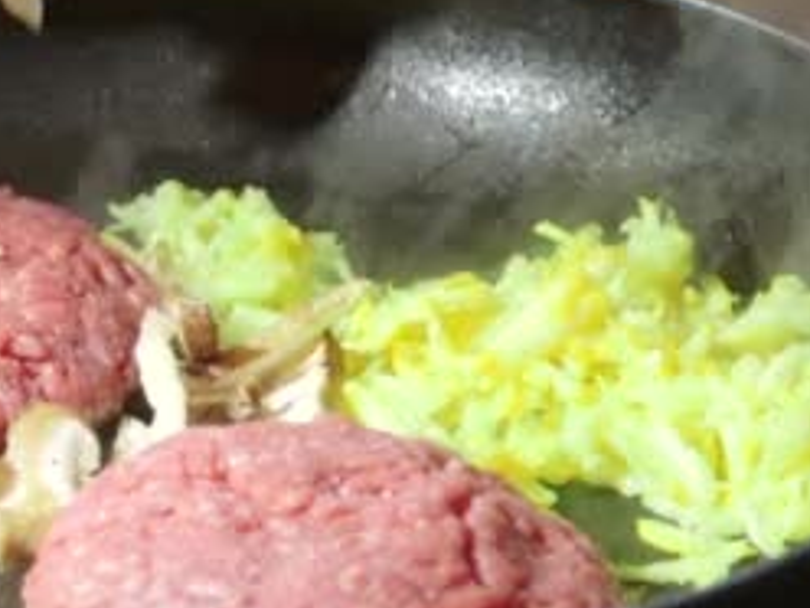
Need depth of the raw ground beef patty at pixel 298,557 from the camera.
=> 716 mm
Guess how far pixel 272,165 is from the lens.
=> 891 mm
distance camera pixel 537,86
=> 875 mm
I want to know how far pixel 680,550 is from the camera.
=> 771 mm
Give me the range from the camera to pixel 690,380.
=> 807 mm
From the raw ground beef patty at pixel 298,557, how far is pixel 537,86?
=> 194 mm
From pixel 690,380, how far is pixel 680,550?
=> 48 mm
